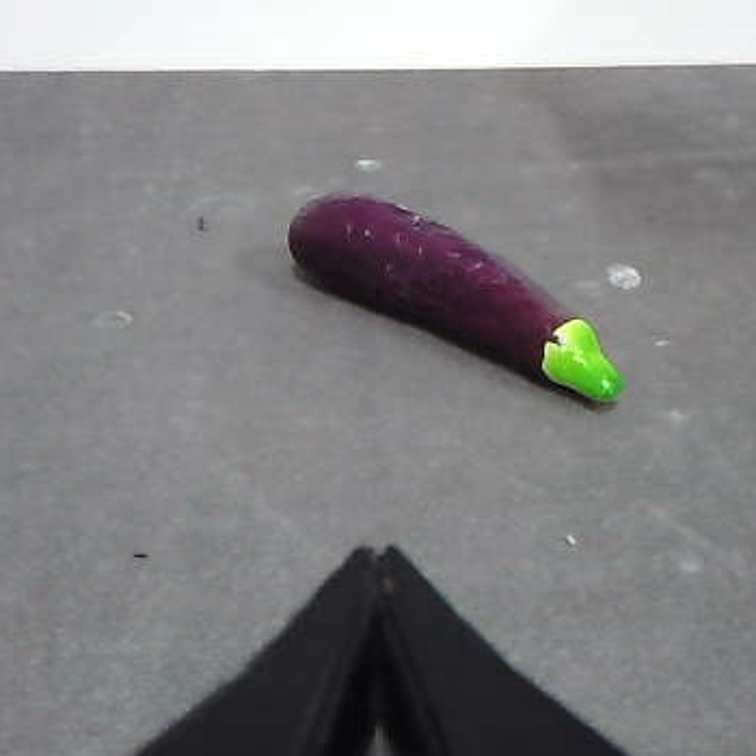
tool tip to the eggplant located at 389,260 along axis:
297 millimetres.
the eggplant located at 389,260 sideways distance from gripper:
5 millimetres to the right.
